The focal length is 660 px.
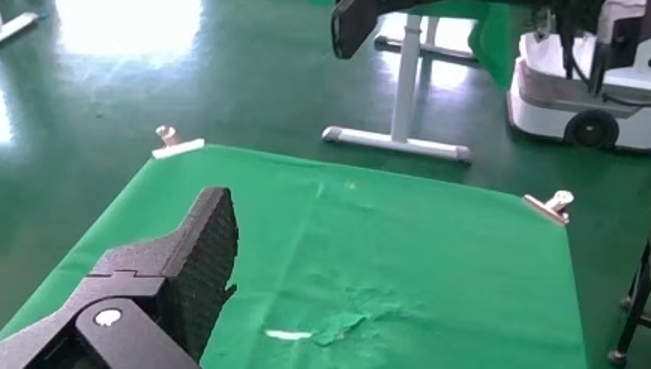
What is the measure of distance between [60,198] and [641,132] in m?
2.11

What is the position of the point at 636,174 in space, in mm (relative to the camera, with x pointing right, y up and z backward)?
(1176, 37, -2345)

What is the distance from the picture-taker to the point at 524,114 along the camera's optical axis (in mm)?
2567

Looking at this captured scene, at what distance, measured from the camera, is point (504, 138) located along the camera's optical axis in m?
2.56

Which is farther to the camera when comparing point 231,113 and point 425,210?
point 231,113

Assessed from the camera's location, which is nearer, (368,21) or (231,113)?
(368,21)

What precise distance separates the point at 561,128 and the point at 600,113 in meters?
0.16

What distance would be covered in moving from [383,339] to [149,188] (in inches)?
16.35

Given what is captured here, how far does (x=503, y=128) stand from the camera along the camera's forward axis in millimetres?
2622

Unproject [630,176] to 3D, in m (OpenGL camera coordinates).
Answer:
(1.146, 0.031, -2.332)

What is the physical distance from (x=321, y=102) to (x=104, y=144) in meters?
0.81

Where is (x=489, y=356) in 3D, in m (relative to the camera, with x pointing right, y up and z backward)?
(0.179, -0.186, -0.694)

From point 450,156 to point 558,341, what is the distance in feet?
5.69

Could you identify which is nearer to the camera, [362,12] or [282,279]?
[362,12]

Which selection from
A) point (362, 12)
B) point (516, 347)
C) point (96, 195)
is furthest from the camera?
point (96, 195)

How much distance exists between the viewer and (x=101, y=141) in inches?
93.16

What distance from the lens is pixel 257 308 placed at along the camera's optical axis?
2.477 ft

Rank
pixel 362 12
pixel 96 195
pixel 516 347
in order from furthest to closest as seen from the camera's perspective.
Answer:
pixel 96 195 → pixel 516 347 → pixel 362 12

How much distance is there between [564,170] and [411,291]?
1791 millimetres

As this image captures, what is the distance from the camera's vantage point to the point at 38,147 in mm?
2324

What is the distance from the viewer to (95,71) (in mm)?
2814

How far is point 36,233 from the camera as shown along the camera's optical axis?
194.5cm

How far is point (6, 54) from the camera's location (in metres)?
2.94
